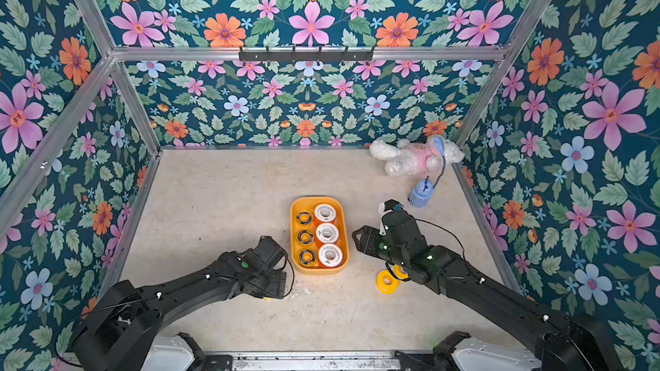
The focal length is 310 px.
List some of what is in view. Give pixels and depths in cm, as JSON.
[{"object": "white plush toy pink shirt", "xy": [402, 158], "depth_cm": 105.7}]
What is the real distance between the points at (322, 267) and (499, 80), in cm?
81.0
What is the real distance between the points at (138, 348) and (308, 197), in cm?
71.9
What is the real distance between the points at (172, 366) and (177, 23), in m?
0.852
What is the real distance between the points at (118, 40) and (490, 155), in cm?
123.8
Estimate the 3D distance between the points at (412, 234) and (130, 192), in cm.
94.5
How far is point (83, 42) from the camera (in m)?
0.861
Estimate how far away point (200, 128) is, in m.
1.187
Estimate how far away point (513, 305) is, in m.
0.481
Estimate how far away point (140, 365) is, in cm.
45.3
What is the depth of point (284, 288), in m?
0.779
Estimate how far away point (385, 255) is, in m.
0.717
